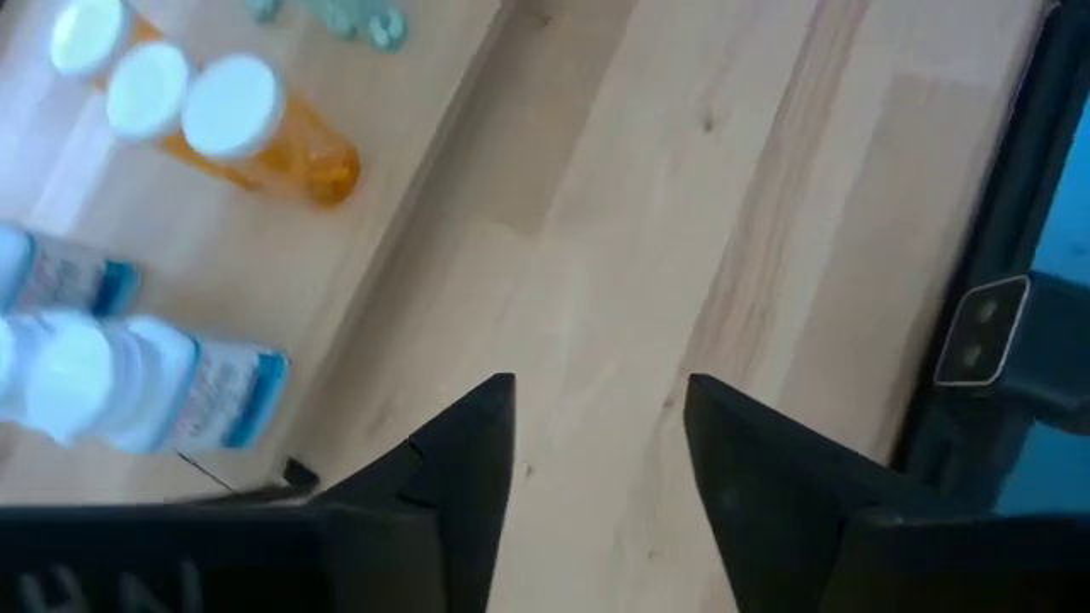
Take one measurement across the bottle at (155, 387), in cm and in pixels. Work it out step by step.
Real size ≈ 5.0 cm
Endpoints: (147, 452), (164, 322)
Size in the image = √((164 - 147)² + (452 - 322)²) = 131 px
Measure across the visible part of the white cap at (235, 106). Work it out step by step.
Real size ≈ 4.5 cm
Endpoints: (194, 148), (272, 70)
Size in the image = √((272 - 194)² + (148 - 70)²) = 110 px
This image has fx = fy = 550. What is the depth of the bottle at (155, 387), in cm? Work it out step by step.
Depth = focal length × real size / size in the image = 550 × 5.0 / 131 = 21.0 cm
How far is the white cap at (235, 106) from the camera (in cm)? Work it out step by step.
Depth = focal length × real size / size in the image = 550 × 4.5 / 110 = 22.5 cm
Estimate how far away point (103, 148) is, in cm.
38.8
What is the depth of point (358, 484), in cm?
6.6
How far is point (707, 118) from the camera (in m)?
0.290
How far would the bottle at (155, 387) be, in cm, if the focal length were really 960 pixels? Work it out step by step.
Depth = focal length × real size / size in the image = 960 × 5.0 / 131 = 36.6 cm
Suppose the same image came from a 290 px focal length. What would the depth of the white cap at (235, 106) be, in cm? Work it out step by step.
Depth = focal length × real size / size in the image = 290 × 4.5 / 110 = 11.9 cm
